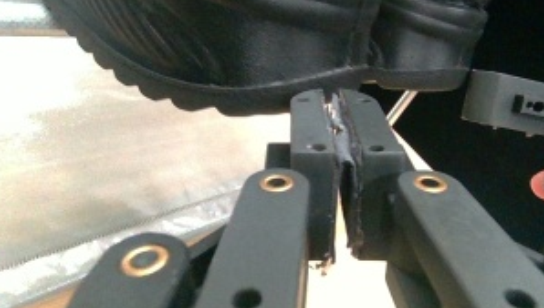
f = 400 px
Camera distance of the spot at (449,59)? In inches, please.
6.9 inches
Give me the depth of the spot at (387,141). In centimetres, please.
8.7 centimetres
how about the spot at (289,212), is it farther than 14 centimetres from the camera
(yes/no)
No
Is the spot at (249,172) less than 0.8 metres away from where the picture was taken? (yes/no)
Yes
